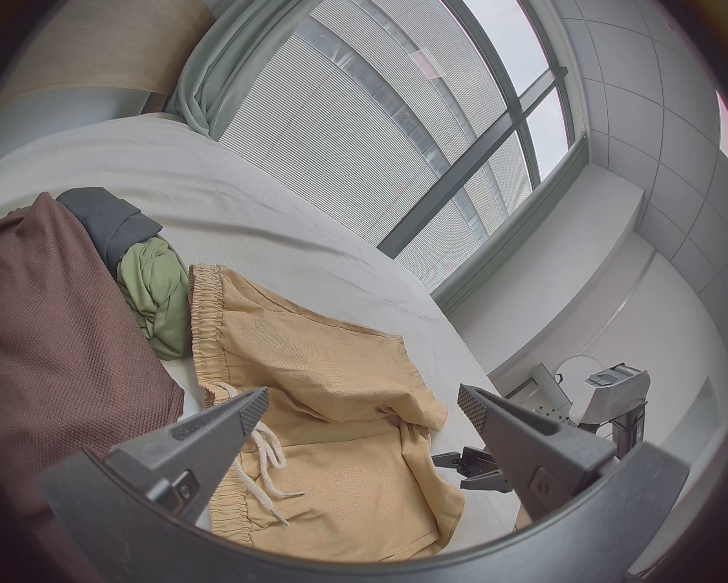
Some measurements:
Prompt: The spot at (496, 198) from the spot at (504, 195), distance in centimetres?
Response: Roughly 11cm.

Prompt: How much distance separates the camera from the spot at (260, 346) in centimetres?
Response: Roughly 16cm.

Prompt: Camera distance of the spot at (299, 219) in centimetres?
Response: Roughly 67cm.

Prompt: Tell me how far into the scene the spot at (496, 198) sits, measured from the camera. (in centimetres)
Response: Roughly 150cm.

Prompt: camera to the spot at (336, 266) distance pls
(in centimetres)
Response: Roughly 60cm.

